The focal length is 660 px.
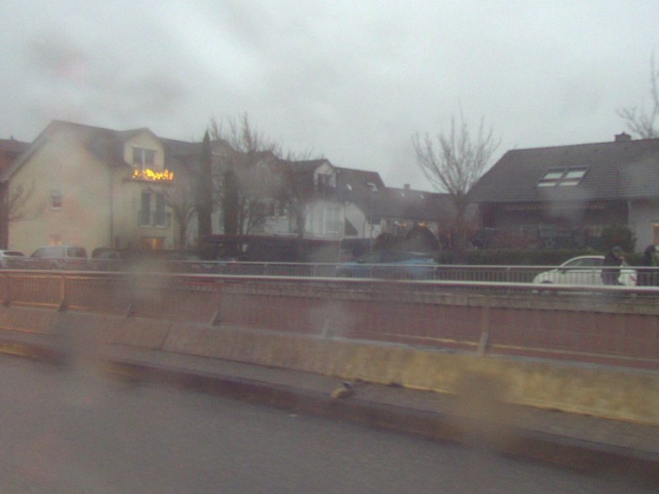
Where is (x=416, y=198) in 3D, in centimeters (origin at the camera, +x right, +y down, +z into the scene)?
(1034, -545, 7669)

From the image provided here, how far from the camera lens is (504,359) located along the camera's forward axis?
14875mm

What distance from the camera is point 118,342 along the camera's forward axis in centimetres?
983

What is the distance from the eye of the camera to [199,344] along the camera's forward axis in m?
8.65

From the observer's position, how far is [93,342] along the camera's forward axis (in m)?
10.3

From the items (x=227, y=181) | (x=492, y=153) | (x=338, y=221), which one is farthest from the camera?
(x=338, y=221)

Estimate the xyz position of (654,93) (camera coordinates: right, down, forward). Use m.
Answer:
(7.84, -3.59, 15.42)

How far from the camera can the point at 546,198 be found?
35.0 meters

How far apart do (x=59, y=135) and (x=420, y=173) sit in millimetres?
32056

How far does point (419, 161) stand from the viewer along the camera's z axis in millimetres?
18470

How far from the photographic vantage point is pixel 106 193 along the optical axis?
40.9 m

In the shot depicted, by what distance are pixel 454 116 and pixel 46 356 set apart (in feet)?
43.9

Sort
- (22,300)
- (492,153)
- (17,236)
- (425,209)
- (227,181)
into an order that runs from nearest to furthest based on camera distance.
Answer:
(22,300), (492,153), (227,181), (17,236), (425,209)

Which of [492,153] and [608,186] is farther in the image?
[608,186]

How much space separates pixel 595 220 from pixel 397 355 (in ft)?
75.5

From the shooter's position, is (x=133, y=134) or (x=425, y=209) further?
(x=425, y=209)

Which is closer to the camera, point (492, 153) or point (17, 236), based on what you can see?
point (492, 153)

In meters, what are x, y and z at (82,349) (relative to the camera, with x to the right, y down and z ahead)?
(-3.51, 1.43, 9.73)

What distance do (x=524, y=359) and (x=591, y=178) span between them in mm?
23754

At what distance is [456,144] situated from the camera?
60.0ft

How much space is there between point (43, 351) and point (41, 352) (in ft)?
0.98

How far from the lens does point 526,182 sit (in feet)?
124

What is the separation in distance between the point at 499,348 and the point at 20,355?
386 inches
